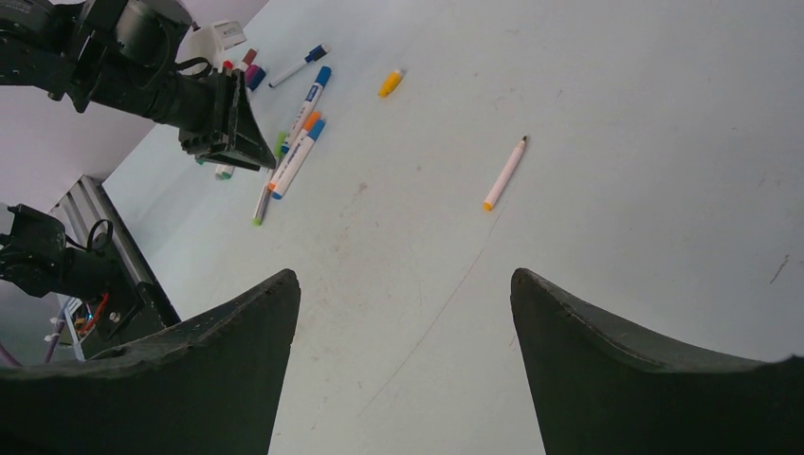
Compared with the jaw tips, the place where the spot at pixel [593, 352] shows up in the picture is lower.
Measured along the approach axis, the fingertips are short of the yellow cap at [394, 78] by 39.7 centimeters.
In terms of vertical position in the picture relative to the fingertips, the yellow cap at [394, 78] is further up.
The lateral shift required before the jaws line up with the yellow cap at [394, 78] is 1.3 centimeters left.
